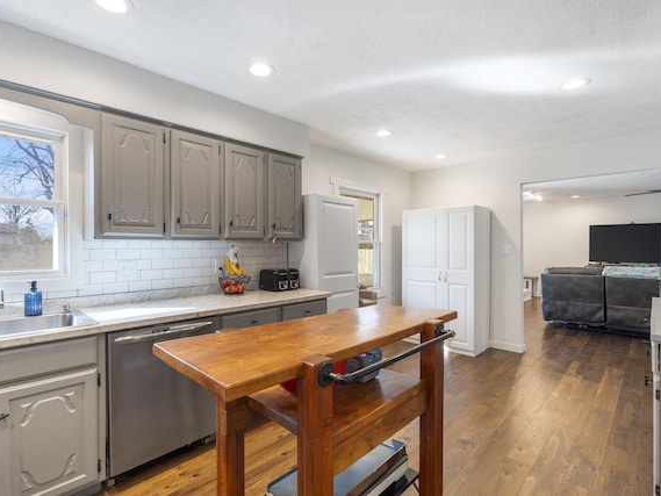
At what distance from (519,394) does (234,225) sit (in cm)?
292

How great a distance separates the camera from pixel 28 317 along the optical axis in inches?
80.9

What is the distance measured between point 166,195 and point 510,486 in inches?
111

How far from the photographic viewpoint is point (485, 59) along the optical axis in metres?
2.26

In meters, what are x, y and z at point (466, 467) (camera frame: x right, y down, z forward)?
(0.83, 1.34, 2.13)

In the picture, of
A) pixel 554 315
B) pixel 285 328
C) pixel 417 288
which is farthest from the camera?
pixel 554 315

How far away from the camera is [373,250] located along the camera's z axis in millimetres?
4953

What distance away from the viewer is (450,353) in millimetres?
4340

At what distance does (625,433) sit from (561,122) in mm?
2688

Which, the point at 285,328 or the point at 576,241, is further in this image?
the point at 576,241

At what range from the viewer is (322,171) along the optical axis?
4148 millimetres

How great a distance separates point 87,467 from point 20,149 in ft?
6.45

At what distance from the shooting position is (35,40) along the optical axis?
1.95m

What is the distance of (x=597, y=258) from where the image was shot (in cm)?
804

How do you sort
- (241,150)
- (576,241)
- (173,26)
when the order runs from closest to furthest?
(173,26)
(241,150)
(576,241)

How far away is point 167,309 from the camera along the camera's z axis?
2.29 meters

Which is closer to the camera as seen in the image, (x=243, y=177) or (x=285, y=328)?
(x=285, y=328)

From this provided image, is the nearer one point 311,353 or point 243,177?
point 311,353

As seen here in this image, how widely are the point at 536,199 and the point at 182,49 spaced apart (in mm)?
8677

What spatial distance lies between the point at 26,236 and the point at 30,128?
2.26 feet

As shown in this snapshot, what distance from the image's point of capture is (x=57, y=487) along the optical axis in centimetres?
177

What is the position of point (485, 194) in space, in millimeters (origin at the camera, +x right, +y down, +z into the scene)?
(2078, -720, 4699)

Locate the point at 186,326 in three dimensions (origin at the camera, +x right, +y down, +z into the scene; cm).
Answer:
(-90, 49, 216)
